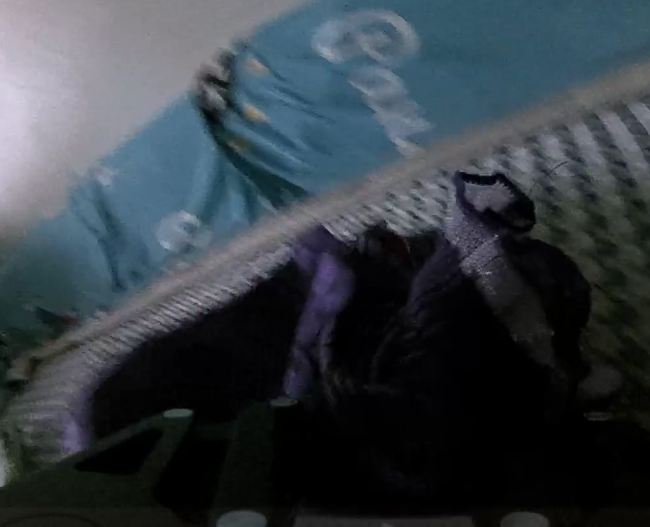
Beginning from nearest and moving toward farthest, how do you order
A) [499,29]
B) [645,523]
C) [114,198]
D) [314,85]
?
[645,523] → [499,29] → [314,85] → [114,198]

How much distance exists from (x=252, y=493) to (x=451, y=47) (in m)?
0.379

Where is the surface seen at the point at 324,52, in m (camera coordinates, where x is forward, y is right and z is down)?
(0.396, -0.004, -0.184)

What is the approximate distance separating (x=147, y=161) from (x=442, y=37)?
1.108 feet

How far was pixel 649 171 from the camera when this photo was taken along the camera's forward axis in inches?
9.33

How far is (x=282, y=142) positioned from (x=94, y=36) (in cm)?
33.0

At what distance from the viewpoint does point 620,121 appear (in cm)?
28.5

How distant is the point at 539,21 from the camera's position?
32.4cm

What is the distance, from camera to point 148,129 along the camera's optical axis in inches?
19.87

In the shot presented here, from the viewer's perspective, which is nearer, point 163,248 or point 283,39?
point 283,39

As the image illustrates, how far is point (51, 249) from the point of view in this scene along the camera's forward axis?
0.631 meters

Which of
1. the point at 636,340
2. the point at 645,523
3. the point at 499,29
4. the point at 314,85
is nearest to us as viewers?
the point at 645,523

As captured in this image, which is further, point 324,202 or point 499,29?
point 324,202

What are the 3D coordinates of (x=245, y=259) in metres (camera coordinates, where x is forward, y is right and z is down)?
(0.474, -0.078, -0.004)

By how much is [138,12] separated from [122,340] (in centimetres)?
39.0

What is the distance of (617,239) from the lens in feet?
0.726

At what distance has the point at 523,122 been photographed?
0.349m

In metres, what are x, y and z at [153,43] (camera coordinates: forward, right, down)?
(0.520, -0.214, -0.265)

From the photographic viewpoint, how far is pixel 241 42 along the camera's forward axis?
1.451 feet

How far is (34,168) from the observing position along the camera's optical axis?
66.9cm

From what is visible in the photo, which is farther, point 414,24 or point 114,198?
point 114,198

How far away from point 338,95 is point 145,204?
268mm

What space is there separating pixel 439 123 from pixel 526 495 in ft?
1.208
